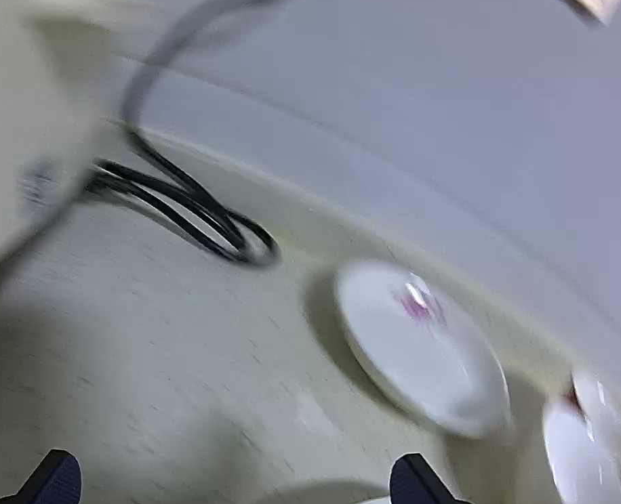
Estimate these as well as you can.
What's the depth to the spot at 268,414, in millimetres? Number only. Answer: 172
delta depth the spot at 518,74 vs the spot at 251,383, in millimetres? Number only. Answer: 89
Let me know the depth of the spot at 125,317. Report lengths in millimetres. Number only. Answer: 181
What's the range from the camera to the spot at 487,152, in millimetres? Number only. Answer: 304
